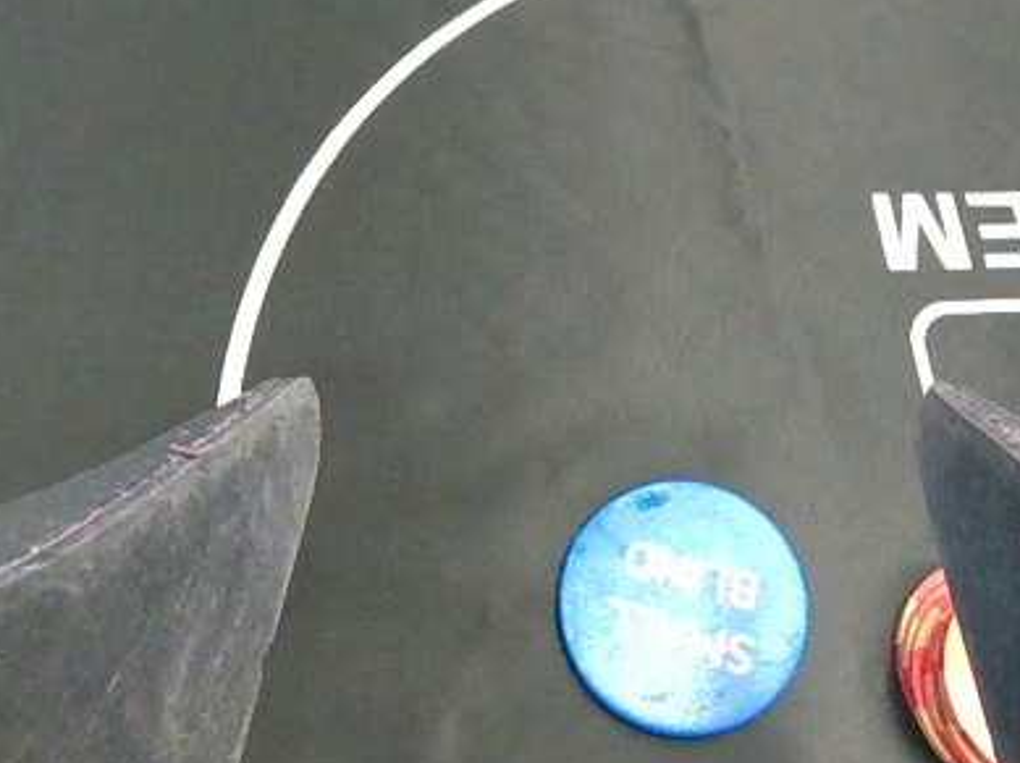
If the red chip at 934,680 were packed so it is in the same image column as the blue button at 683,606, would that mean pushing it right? No
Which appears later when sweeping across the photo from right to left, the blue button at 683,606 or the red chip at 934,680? The blue button
